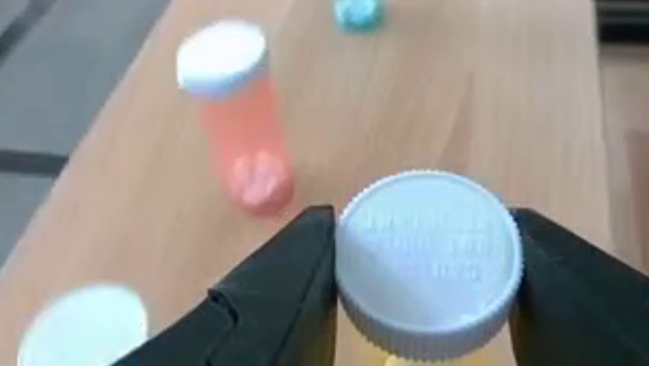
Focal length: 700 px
From where the picture was taken, the point at (641, 150) is about 41.6 cm away.
From the lens, the point at (319, 347) is about 8.4 cm away.
The range from the camera to the point at (630, 122) is 43.2 cm.
From where the picture was taken, the point at (247, 144) is about 22.2 cm away.
